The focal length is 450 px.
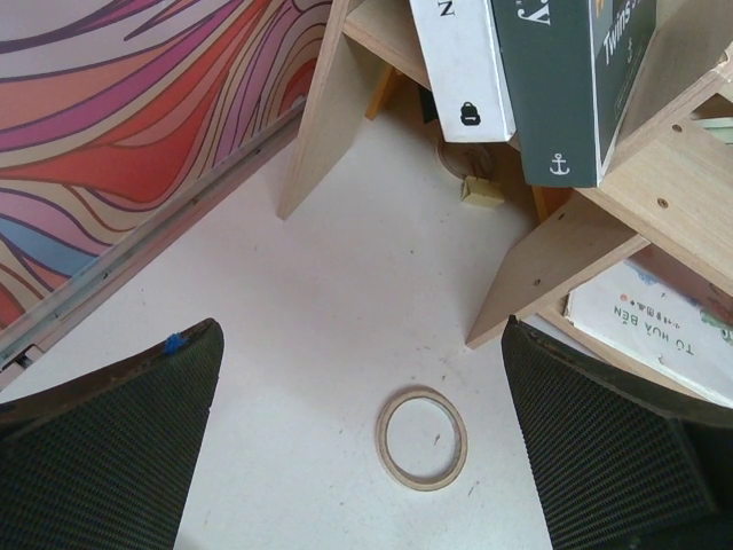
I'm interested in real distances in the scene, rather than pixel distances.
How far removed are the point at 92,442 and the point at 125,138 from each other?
378 millimetres

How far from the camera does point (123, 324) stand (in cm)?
40.0

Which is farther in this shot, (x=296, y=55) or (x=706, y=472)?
(x=296, y=55)

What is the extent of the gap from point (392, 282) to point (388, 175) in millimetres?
151

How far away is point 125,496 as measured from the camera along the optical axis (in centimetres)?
9.0

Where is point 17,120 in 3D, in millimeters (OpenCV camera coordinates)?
(-230, -101, 293)

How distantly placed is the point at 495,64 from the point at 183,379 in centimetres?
19.6

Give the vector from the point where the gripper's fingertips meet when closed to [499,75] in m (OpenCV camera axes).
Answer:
(0.067, -0.116, 0.071)

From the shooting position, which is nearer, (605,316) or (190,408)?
(190,408)

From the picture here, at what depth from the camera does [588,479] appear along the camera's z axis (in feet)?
0.300

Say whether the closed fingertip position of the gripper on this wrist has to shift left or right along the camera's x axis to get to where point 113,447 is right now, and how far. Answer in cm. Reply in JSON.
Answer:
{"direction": "left", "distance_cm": 4.7}

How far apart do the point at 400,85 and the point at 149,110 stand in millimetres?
366

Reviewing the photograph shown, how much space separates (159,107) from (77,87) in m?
0.089

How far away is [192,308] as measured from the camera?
426mm

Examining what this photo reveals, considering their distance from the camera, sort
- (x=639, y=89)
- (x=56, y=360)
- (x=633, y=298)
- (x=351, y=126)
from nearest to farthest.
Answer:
(x=639, y=89) → (x=56, y=360) → (x=633, y=298) → (x=351, y=126)

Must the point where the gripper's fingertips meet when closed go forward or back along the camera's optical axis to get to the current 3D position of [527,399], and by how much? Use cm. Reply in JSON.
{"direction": "back", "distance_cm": 2.4}

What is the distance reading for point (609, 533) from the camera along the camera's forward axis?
0.278ft

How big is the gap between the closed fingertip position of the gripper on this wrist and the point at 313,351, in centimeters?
30.3

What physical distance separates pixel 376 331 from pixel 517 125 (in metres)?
0.280

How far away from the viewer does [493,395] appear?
48.0 centimetres

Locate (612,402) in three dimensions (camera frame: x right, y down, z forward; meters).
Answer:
(0.045, 0.024, 0.082)

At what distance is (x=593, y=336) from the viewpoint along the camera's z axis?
0.389 metres

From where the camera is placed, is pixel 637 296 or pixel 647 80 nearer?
pixel 647 80

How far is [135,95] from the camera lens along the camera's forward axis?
367 mm

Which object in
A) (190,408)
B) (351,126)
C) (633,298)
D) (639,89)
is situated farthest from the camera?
(351,126)

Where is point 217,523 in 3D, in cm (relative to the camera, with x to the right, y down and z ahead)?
(-11.9, 19.8, 35.5)

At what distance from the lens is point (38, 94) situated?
29.3 cm
